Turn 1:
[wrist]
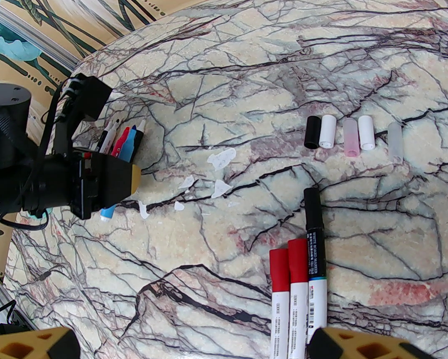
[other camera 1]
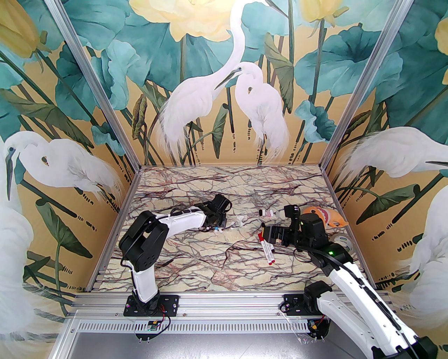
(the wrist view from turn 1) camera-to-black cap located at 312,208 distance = 0.236 m
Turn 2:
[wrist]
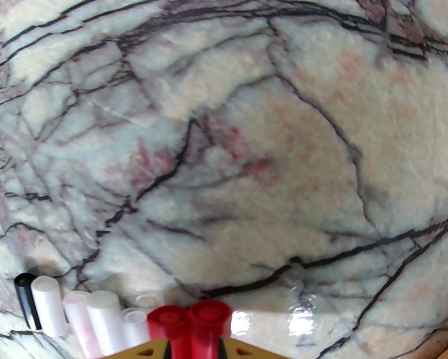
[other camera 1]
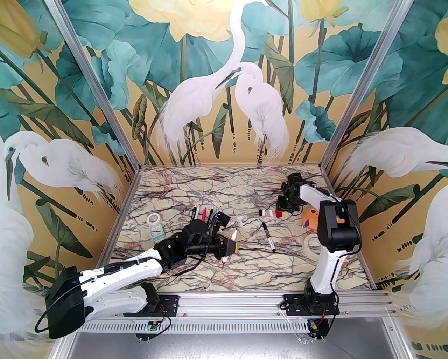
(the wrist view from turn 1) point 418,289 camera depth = 0.172 m
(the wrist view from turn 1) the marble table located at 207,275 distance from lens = 0.273 m
